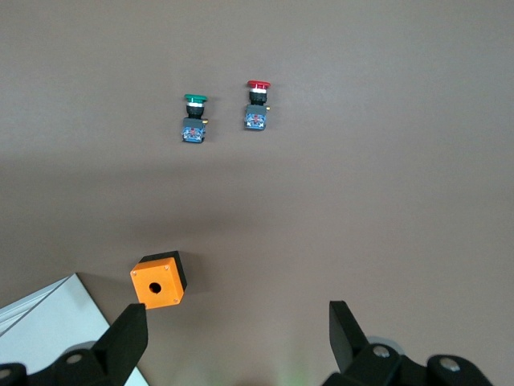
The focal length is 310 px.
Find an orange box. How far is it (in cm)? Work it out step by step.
Position in the image: (157, 277)
Edges: (152, 255), (165, 306)
Span in the image = √((165 − 152)² + (306 − 255)²) = 53 px
True span ≈ 9.7 cm
Depth = focal length × true span / span in the image = 310 × 9.7 / 53 = 56.7 cm
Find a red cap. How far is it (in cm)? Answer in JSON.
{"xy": [263, 84], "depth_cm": 50.7}
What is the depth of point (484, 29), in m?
0.509
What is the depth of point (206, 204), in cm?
58.2
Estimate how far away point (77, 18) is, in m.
0.509
